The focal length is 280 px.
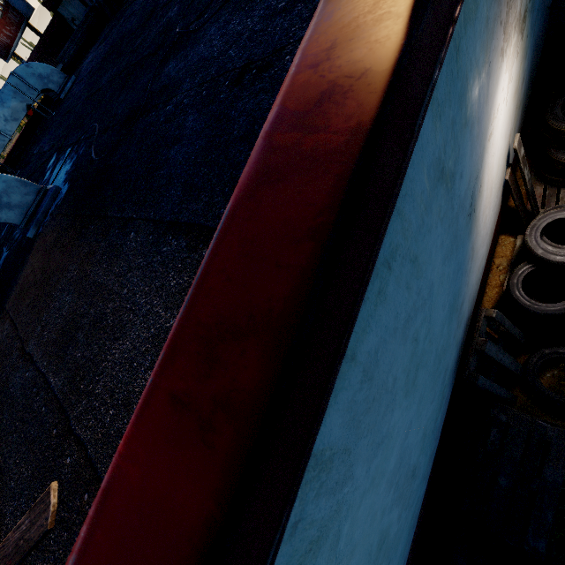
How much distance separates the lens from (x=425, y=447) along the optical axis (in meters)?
2.36

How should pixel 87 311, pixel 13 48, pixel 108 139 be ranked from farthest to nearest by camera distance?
pixel 13 48
pixel 108 139
pixel 87 311

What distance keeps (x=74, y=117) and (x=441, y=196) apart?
4.60m

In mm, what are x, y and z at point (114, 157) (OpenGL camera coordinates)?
(-1200, 891, -2016)

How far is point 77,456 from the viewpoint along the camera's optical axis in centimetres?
96

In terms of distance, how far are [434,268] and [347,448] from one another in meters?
0.99

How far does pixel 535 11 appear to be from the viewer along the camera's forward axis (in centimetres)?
263

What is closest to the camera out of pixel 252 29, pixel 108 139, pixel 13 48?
pixel 252 29

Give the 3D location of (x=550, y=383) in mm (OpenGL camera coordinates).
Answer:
(3153, -1189, -3324)

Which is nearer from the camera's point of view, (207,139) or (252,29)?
(207,139)

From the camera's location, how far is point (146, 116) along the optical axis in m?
1.95

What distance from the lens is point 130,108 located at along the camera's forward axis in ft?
7.46

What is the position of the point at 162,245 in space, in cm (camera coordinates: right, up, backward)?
(-49, 15, -116)

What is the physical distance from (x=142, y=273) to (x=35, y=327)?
1.04 metres

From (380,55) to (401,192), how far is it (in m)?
0.41

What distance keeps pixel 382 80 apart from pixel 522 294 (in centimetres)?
363

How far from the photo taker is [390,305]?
3.42 feet

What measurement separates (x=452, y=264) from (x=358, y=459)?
52.6 inches

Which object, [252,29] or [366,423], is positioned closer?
[366,423]

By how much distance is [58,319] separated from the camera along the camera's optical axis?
1.50 metres

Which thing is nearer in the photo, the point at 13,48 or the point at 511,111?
the point at 511,111

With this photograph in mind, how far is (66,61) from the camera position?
19.8ft

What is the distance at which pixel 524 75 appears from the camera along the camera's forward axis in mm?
2926
